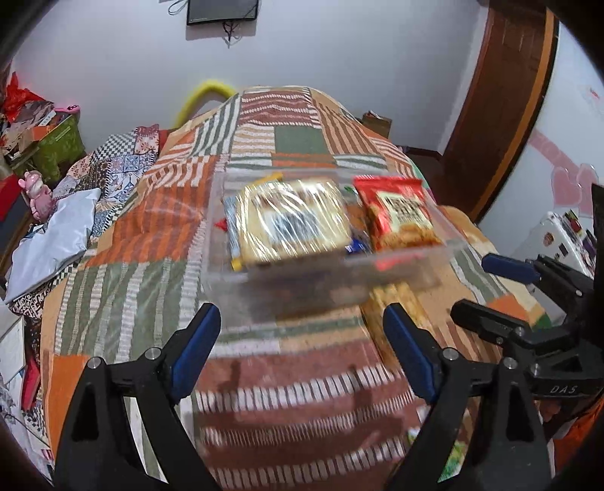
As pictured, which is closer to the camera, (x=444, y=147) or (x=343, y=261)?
(x=343, y=261)

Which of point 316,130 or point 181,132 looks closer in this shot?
point 316,130

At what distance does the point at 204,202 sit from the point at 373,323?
29.0cm

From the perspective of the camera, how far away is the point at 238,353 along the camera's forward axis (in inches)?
7.04

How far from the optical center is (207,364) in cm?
16.9

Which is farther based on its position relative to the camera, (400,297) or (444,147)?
(444,147)

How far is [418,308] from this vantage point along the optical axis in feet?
0.64

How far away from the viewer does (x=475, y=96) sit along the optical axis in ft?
4.39

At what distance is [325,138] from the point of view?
48.1 centimetres

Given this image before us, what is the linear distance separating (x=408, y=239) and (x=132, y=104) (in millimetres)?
1683

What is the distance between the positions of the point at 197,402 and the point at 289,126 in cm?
52.3

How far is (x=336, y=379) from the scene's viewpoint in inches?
6.60

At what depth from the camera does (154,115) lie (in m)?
1.11

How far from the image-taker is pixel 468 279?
264 millimetres

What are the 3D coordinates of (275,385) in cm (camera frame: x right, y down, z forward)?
(-2.2, 11.4, 16.1)

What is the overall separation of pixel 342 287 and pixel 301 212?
3.07 inches

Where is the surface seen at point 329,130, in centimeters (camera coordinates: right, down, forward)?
(6.3, -27.0, 50.2)

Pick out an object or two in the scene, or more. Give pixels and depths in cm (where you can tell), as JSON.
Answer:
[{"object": "red snack bag", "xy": [396, 212], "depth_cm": 22.3}, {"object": "patchwork blanket", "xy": [295, 144], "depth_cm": 44.8}, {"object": "clear plastic bin", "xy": [227, 272]}, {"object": "clear-wrapped biscuit pack", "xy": [291, 223]}]
